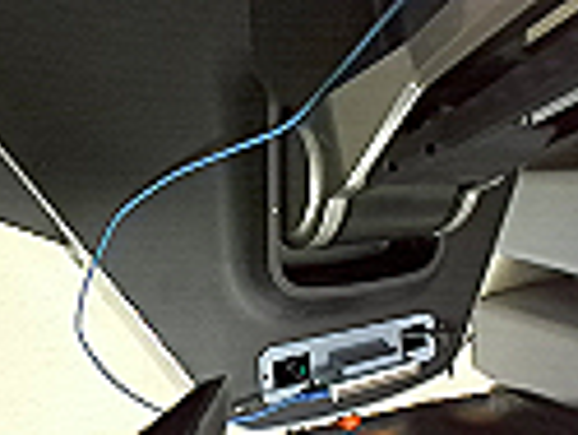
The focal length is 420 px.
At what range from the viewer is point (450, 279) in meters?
0.50

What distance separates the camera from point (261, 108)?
0.36 metres

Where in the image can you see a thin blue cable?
[191,168]

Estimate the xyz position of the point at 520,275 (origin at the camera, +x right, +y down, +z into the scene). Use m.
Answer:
(0.603, 0.151, 1.089)

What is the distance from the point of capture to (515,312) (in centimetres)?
94.4

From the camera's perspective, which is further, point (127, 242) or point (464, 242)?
point (464, 242)

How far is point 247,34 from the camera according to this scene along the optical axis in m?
0.38

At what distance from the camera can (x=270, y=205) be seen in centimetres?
35.0

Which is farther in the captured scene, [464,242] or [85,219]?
[464,242]

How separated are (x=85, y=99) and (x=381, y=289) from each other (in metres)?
0.32

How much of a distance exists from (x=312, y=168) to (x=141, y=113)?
0.485 feet

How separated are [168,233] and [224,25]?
0.19 m

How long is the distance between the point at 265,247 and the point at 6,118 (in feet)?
0.71

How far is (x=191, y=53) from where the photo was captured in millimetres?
362

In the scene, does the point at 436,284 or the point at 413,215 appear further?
the point at 436,284

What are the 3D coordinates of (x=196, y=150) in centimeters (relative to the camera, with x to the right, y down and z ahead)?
(-7.9, -5.7, 35.8)

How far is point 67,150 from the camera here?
32.0 cm

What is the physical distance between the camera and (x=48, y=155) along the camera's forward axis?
315mm
